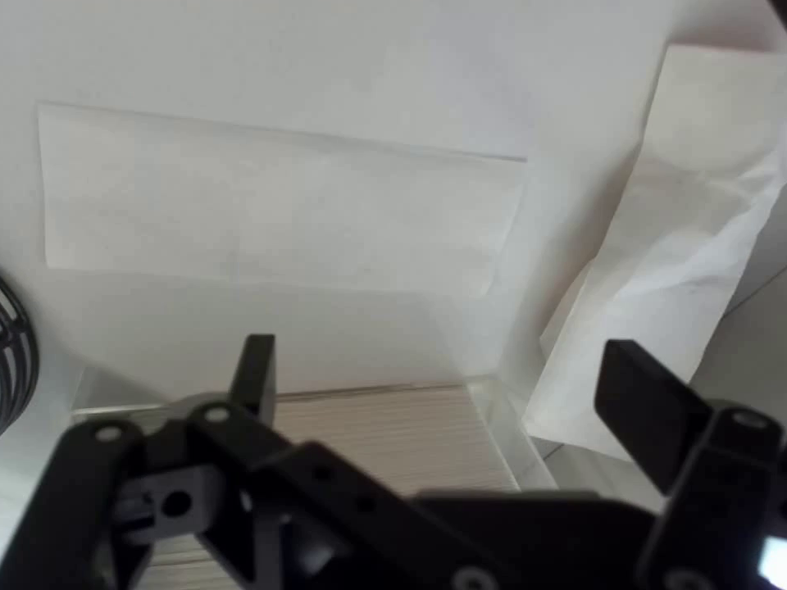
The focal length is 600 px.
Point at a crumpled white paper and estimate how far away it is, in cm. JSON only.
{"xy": [687, 220], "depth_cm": 30.1}
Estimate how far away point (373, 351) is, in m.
0.366
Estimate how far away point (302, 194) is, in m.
0.305
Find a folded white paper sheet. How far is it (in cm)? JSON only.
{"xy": [276, 206], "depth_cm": 30.6}
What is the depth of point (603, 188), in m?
0.321
